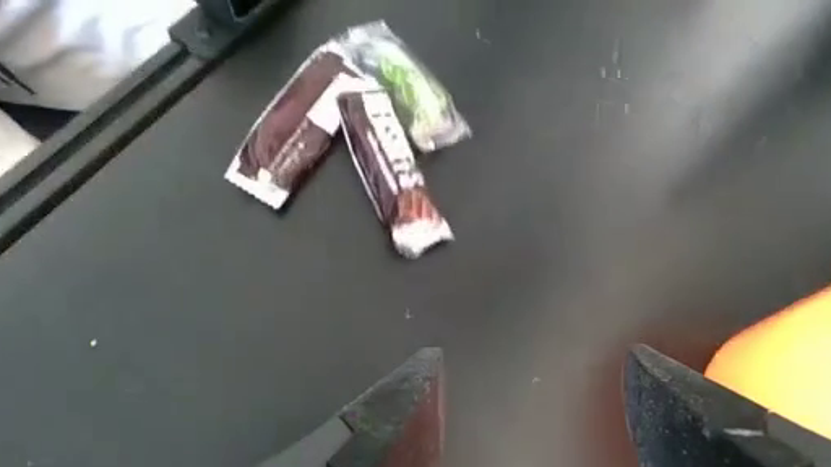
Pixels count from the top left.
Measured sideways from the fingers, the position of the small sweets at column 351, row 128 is 7.2cm left.
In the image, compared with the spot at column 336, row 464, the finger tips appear higher.
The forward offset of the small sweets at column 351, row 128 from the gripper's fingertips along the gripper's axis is 16.3cm.
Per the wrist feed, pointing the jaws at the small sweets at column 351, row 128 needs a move up.
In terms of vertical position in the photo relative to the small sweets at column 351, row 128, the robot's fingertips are further down.
